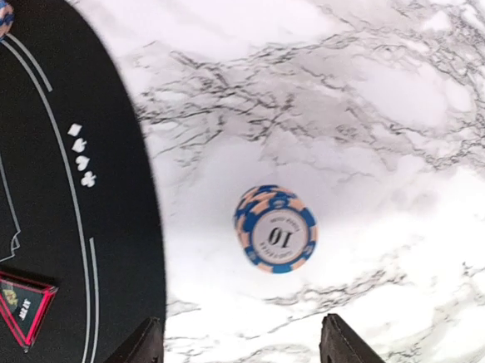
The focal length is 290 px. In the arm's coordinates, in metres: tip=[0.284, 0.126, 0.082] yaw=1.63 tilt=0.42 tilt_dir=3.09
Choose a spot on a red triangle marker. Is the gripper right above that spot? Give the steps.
Red triangle marker: pixel (23, 299)
Where the gripper would land: (235, 271)
Gap right in the image ~ -0.149 m
Gap up in the image ~ -0.025 m
Image right, in the arm's axes = (cos(yaw), sin(yaw)) = (cos(1.63), sin(1.63)) = (-0.059, 0.998)
Image up, in the arm's axes = (-sin(yaw), cos(yaw)) = (-0.998, -0.059)
Move = gap right * image right + gap up * image up = -0.149 * (-0.059, 0.998) + (-0.025) * (-0.998, -0.059) = (0.034, -0.147) m
Target = tip + move = (0.284, 0.126) + (0.034, -0.147) = (0.318, -0.021) m
Distance to move = sqrt(0.034**2 + (-0.147)**2) = 0.151 m
Lined up (within 0.02 m)? 0.151 >= 0.02, so no
